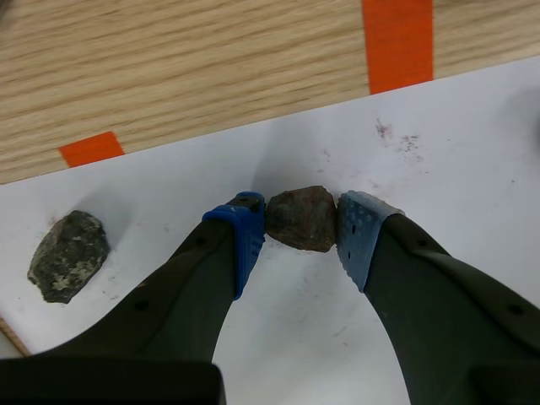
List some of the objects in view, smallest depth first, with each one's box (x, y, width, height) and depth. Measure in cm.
1. orange tape strip: [362, 0, 72, 94], 9.7 cm
2. dark gray rock: [27, 210, 83, 94], 10.9 cm
3. orange tape strip: [59, 132, 65, 35], 10.9 cm
4. white paper sheet: [0, 58, 540, 346], 11.4 cm
5. dark gray rock: [265, 186, 72, 66], 12.6 cm

